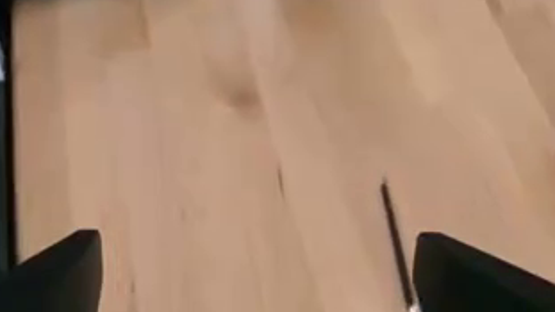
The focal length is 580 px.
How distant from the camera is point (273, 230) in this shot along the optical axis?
18.99 inches

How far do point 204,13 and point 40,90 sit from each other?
18.4 cm

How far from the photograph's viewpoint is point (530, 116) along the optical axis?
20.83 inches

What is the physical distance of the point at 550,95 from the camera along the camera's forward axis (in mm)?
540

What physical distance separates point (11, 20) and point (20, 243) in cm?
26.2

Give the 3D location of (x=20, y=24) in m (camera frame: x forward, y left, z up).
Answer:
(0.597, 0.277, 0.143)

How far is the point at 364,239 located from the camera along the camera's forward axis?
1.567 feet

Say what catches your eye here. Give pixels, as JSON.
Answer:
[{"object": "thin dark paintbrush", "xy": [402, 270]}]

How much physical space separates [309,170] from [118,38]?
0.803 ft

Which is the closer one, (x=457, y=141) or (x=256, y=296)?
(x=256, y=296)

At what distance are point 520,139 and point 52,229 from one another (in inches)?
16.11

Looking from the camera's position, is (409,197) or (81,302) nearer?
(81,302)

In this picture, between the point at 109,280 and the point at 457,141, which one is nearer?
the point at 109,280

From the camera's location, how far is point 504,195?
495 mm

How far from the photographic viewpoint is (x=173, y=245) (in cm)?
47.7

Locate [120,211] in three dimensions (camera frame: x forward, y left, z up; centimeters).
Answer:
(49.2, 13.7, -4.8)

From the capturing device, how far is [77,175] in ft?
1.673

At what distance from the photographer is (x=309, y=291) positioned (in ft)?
1.502
